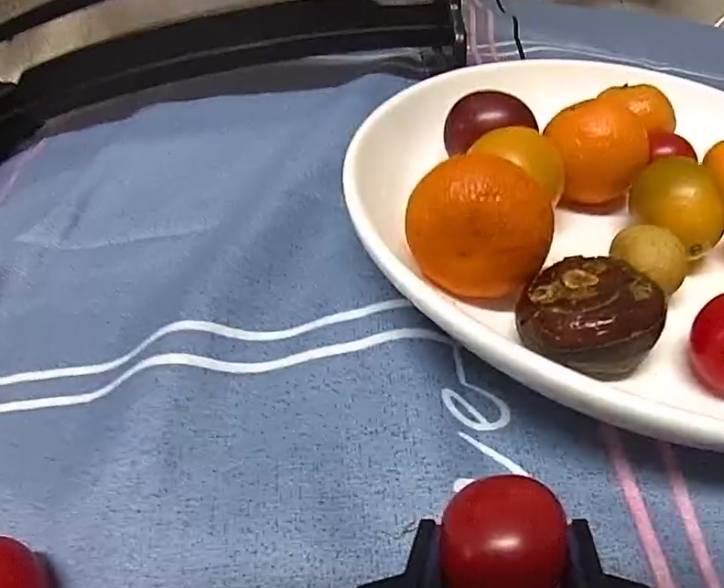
Query: Please determine whether the surface at (189, 315) is closer to the camera than the surface at (364, 412). True or false?
Result: false
Query: The surface at (523, 263) or the surface at (194, 125), which one's closer?
Result: surface at (523, 263)
Query: Work out how far the surface at (409, 423) is from the camera's viewpoint. Answer in inches. Leave out the unit.
Result: 5.9
Query: What's the range from the camera to the surface at (635, 575)? Answer in inches. Leave out the unit.
Result: 4.3
